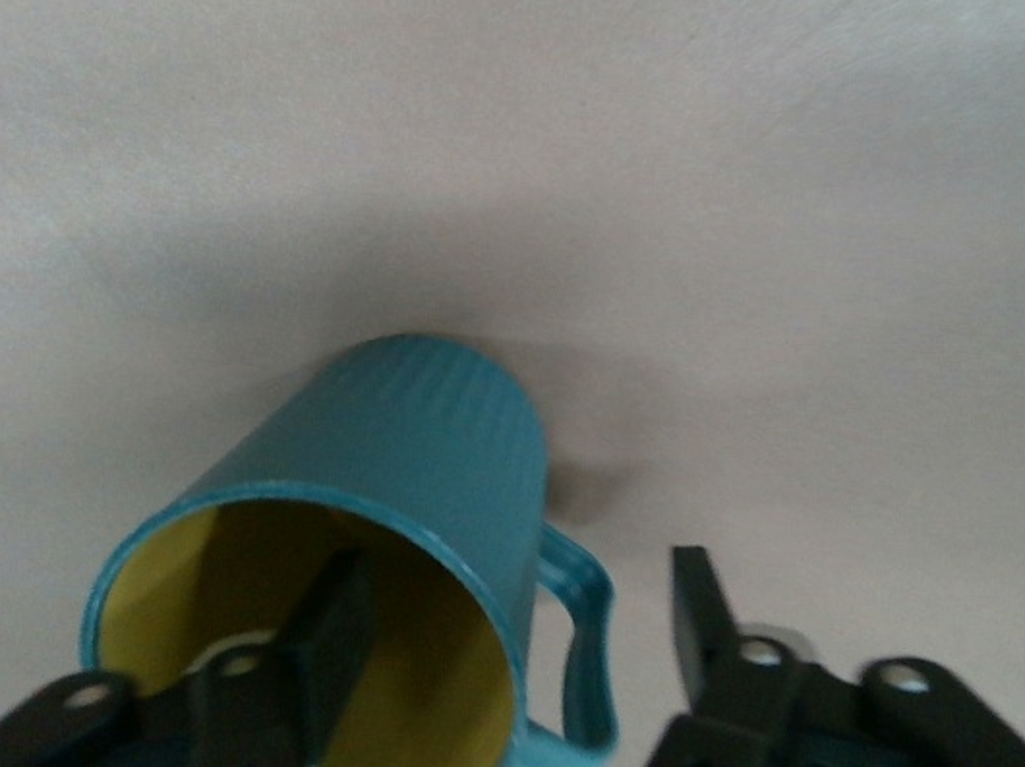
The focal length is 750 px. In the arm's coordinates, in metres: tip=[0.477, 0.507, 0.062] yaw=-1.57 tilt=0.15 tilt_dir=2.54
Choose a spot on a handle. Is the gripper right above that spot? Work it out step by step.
Handle: at (585, 650)
Where the gripper would land: (520, 578)
Error right in the picture ≈ 0.013 m
Error up in the picture ≈ -0.035 m
Picture right, in the arm's axes = (cos(yaw), sin(yaw)) = (cos(-1.57), sin(-1.57)) = (0.001, -1.000)
Picture up, in the arm's axes = (-sin(yaw), cos(yaw)) = (1.000, 0.001)
Move = error right · picture right + error up · picture up = 0.013 · (0.001, -1.000) + (-0.035) · (1.000, 0.001) = (-0.035, -0.013) m
Target = tip + move = (0.477, 0.507) + (-0.035, -0.013) = (0.442, 0.494) m
Distance to move = √((-0.035)² + (-0.013)²) = 0.037 m
Lined up (within 0.02 m)? 0.037 ≥ 0.02, so no
